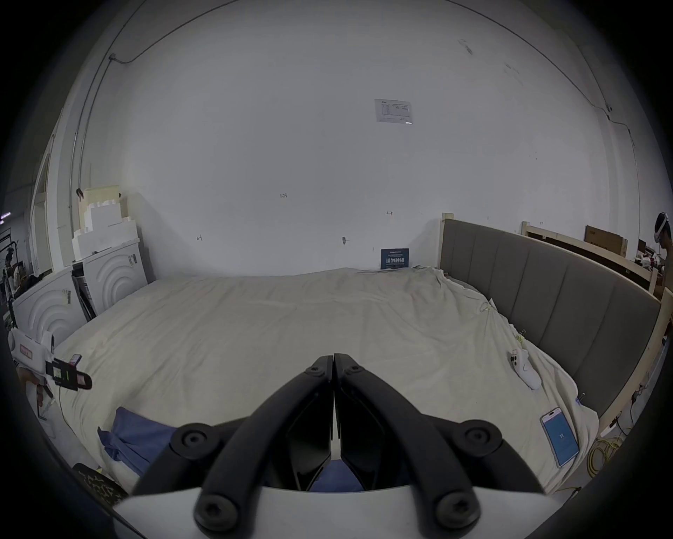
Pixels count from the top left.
> Which is nearer to us in this shot, the point at [266, 250] or the point at [445, 220]?
[a] the point at [445, 220]
[b] the point at [266, 250]
a
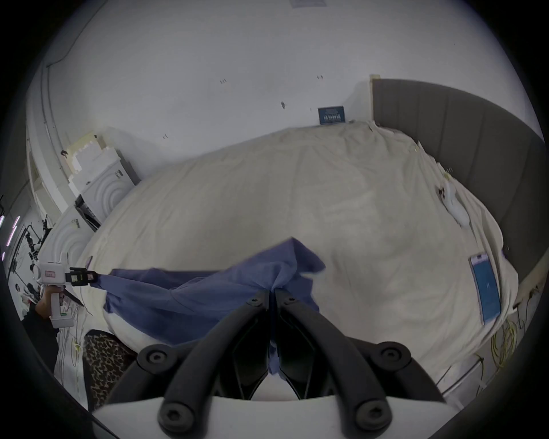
> Which is nearer to us in this shot, the point at [168, 252] or the point at [367, 258]?
[a] the point at [367, 258]
[b] the point at [168, 252]
a
